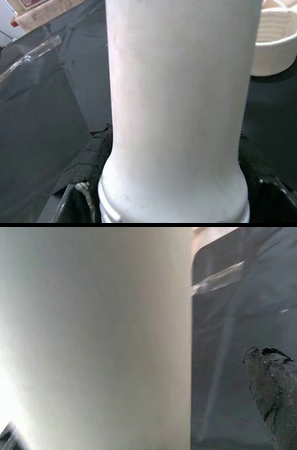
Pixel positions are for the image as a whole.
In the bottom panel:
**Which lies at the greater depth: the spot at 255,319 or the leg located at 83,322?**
The spot at 255,319 is farther.

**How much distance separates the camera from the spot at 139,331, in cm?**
I'd estimate 4.1cm.

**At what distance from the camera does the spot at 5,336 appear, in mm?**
Looks like 39mm.

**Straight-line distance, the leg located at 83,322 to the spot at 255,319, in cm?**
Approximately 31.9cm.

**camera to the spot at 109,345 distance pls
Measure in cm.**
It's roughly 4.0cm from the lens.

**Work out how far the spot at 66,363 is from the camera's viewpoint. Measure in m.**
Close to 0.039m.

